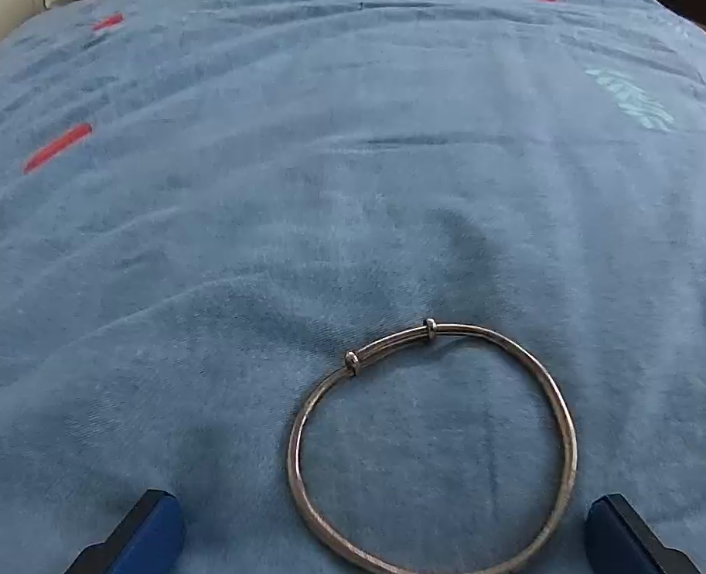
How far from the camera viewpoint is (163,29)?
1.241 ft

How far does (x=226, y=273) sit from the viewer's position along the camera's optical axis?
14.5 centimetres

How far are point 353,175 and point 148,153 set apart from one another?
10.1 centimetres

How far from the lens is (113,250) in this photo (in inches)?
6.20

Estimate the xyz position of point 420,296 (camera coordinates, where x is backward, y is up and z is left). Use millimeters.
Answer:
(-136, -3, -19)

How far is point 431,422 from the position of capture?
110 millimetres

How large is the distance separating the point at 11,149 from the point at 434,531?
316 millimetres

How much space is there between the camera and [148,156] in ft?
0.66

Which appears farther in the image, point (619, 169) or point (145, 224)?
point (619, 169)

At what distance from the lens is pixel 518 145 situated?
195mm

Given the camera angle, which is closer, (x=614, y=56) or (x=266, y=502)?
(x=266, y=502)

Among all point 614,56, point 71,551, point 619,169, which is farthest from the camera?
point 614,56

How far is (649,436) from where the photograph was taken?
0.336 ft

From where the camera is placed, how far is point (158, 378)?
12.1cm

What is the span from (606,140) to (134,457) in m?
0.24

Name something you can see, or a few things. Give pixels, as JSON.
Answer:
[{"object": "silver bangle", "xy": [432, 462]}]

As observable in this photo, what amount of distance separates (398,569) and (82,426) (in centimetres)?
9.0

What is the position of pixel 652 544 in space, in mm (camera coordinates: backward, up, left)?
(-68, -47, -57)
